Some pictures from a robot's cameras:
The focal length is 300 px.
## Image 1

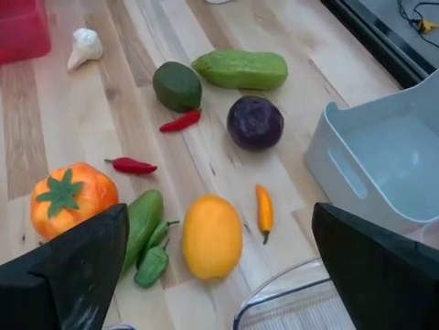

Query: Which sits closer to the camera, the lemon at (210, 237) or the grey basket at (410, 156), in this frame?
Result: The lemon is closer.
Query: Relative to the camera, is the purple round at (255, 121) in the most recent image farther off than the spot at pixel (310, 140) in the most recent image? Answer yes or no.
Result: No.
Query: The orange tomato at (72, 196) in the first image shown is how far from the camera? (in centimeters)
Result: The orange tomato at (72, 196) in the first image shown sits about 25.4 cm away.
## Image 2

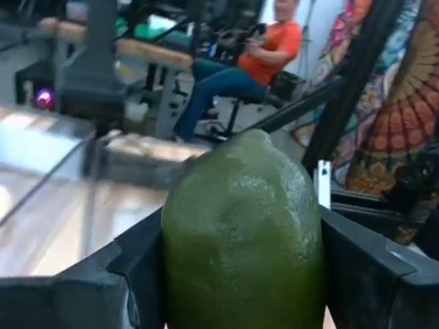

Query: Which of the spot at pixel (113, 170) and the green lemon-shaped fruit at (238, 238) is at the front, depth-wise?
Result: The green lemon-shaped fruit at (238, 238) is the nearer one.
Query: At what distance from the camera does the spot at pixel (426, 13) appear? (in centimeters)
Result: Roughly 207.2 cm.
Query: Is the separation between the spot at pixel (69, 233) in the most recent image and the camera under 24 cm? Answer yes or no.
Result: No.
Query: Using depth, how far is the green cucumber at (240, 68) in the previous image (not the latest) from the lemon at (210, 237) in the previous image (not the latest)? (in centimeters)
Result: About 23.0 cm.
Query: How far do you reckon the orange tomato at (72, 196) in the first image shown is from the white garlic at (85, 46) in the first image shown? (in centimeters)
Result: Close to 24.6 cm.
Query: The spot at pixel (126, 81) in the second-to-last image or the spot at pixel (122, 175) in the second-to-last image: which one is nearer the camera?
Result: The spot at pixel (122, 175) in the second-to-last image, I think.
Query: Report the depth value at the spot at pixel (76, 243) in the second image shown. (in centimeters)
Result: The spot at pixel (76, 243) in the second image shown sits about 33.9 cm away.
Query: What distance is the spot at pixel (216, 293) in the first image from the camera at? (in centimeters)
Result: It's 28.2 cm away.
